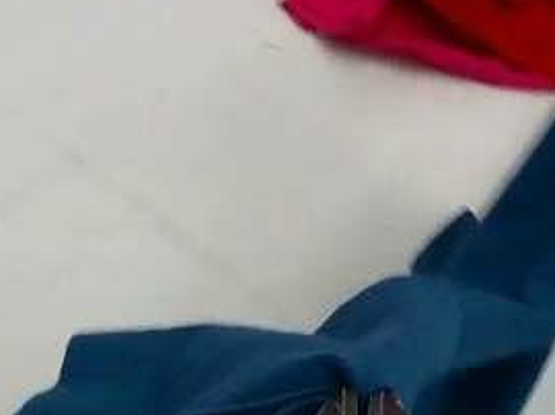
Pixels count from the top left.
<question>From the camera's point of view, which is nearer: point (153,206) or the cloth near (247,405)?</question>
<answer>The cloth near (247,405)</answer>
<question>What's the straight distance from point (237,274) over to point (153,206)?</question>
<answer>3.7 inches</answer>
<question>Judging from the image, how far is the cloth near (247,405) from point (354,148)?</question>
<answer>22.1 inches</answer>
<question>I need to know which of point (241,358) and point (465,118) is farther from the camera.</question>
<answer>Point (465,118)</answer>
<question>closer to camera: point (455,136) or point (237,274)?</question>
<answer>Point (237,274)</answer>
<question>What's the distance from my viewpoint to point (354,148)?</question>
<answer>27.6 inches</answer>
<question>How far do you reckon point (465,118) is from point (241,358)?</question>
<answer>23.3 inches</answer>
